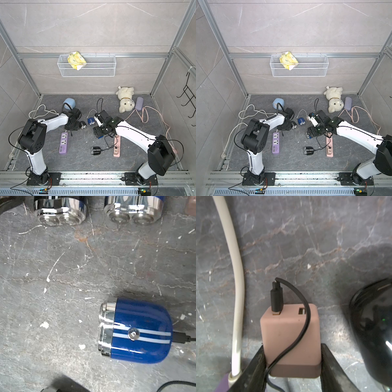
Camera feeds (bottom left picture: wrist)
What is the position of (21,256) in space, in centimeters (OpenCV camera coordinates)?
(-9.3, -4.2, 23.6)

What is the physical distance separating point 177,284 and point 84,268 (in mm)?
103

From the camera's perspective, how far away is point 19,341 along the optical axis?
236mm

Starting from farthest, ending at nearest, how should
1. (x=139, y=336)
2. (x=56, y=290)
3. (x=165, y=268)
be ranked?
(x=56, y=290), (x=165, y=268), (x=139, y=336)

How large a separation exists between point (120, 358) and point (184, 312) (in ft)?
0.263

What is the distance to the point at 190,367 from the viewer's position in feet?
0.623

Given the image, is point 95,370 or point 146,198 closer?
point 146,198

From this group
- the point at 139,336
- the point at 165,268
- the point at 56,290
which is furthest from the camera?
the point at 56,290

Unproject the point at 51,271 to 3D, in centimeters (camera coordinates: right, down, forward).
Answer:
(-5.5, -2.4, 22.7)

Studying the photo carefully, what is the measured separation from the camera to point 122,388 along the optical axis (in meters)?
0.206

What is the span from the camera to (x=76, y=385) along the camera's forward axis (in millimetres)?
219

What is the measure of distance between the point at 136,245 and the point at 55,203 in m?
0.090

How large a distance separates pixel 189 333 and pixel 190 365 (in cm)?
3.1

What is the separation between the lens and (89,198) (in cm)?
21.8

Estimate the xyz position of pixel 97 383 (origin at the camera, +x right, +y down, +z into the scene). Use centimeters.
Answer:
(-0.1, 9.6, 21.3)

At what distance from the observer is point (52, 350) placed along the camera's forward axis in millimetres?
226

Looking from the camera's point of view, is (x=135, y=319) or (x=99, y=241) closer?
(x=135, y=319)

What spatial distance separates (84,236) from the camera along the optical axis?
218mm

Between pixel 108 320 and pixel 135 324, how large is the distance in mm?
25

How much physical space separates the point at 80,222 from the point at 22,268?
91 millimetres

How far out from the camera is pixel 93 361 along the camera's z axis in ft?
0.703

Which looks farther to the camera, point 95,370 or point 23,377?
point 23,377

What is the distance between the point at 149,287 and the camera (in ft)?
0.660
